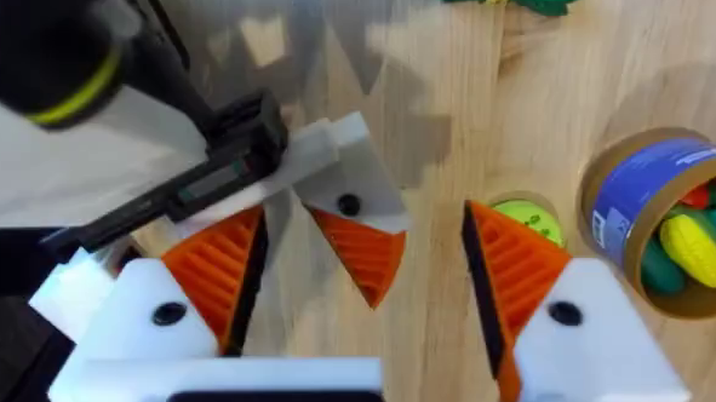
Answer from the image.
please estimate depth for the surface at <279, 322>
Give it in cm. Leave out the unit.
44.9
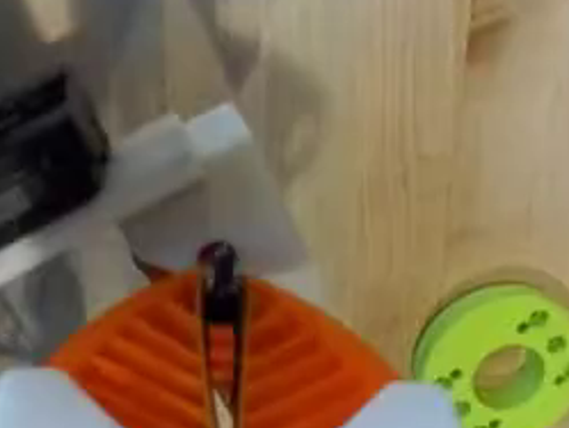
please estimate depth for the surface at <478, 259>
Give it in cm. Leave out the unit.
43.0
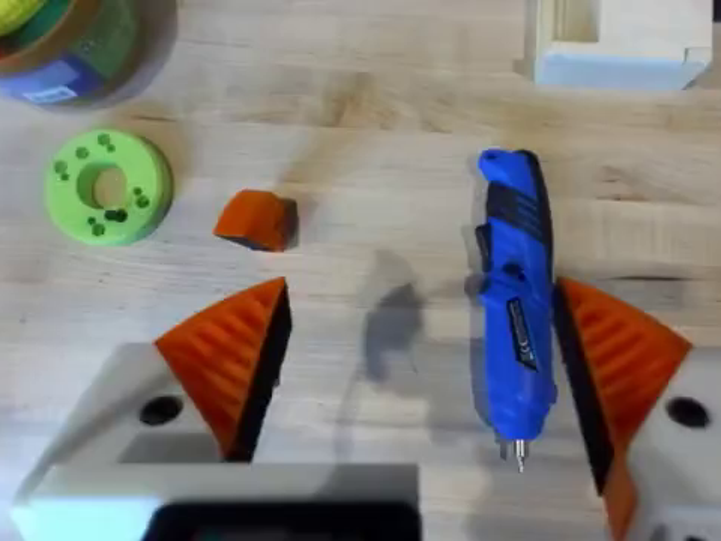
please estimate depth for the surface at <437, 110>
Give it in cm. Leave out the unit.
42.5
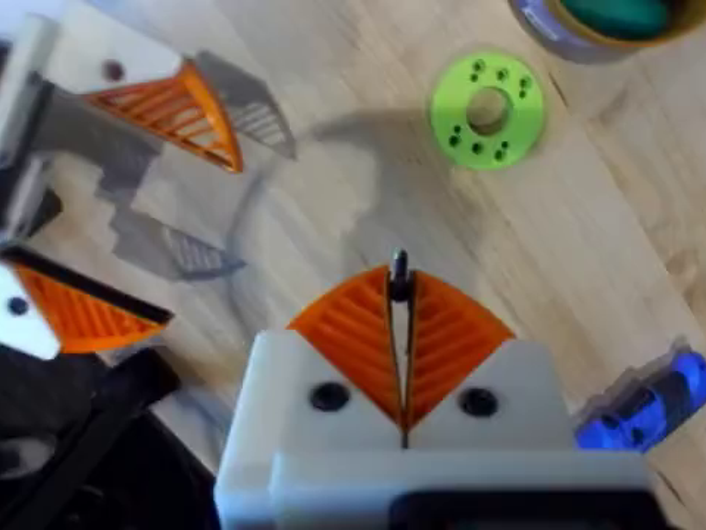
please estimate depth for the surface at <203, 496>
Give it in cm. Leave out the unit.
154.9
